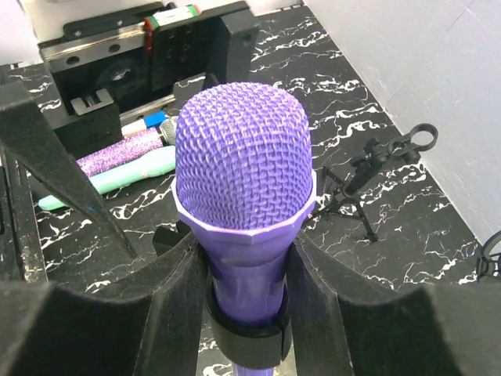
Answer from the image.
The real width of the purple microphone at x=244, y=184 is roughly 4.4 cm.
